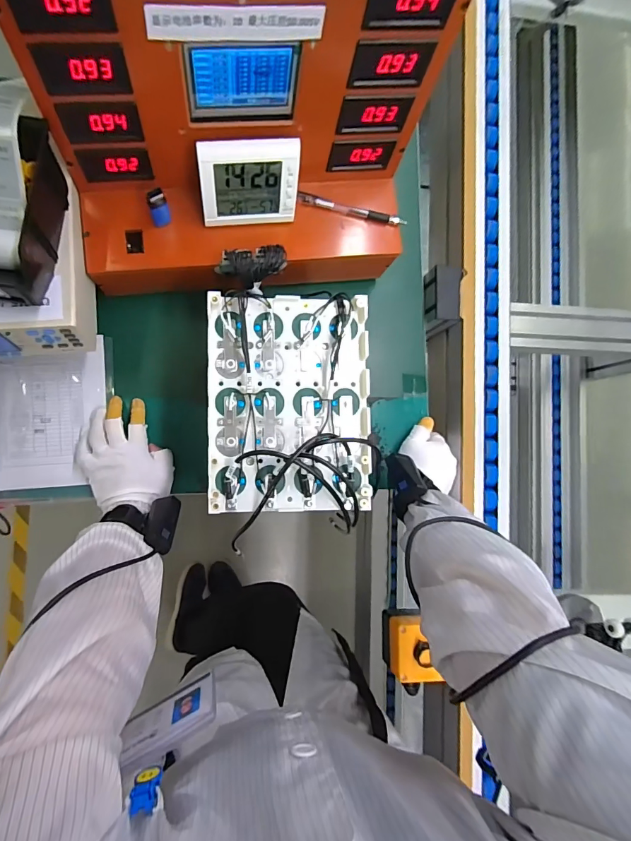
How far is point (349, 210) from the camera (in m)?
0.513
